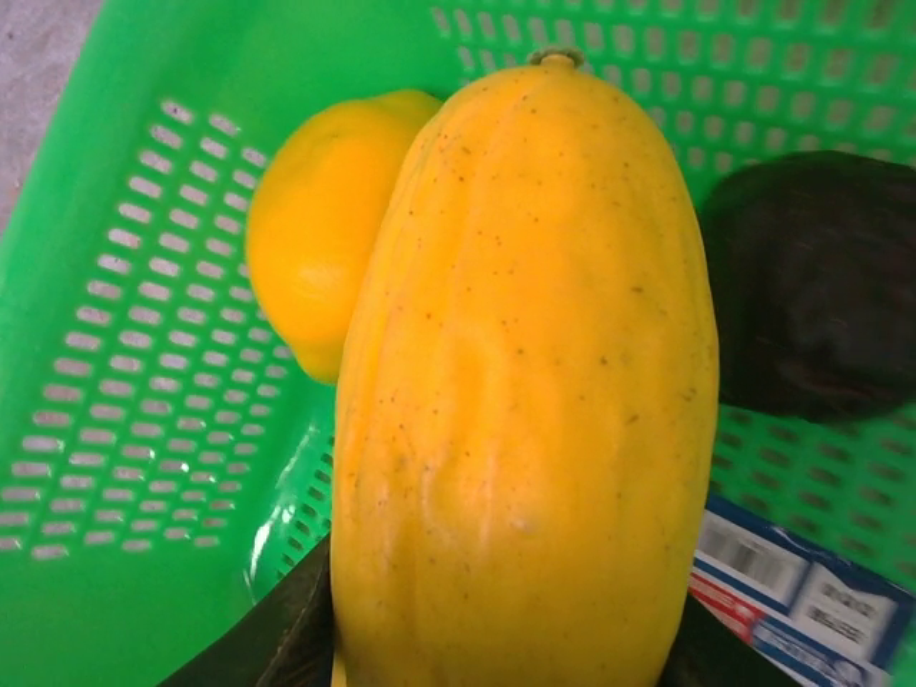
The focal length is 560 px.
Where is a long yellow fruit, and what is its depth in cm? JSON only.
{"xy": [530, 401], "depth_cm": 5.8}
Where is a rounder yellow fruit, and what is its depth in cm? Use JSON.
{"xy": [308, 231], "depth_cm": 14.4}
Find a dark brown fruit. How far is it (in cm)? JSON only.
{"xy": [816, 279], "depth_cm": 10.3}
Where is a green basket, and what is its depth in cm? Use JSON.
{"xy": [128, 358], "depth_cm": 15.5}
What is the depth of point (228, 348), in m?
0.176
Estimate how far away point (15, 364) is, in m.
0.136
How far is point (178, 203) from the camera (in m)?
0.154
